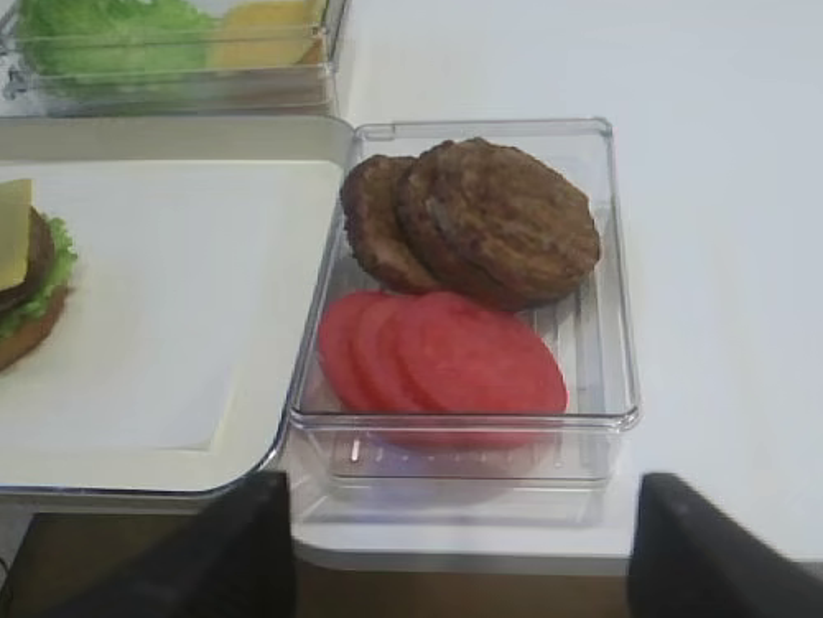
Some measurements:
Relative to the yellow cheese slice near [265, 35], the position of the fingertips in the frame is lower.
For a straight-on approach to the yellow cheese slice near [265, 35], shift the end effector 11.6 cm left and 7.3 cm up.
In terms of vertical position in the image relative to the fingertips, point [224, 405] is further up.
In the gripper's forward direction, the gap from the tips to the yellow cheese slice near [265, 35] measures 41.6 cm.
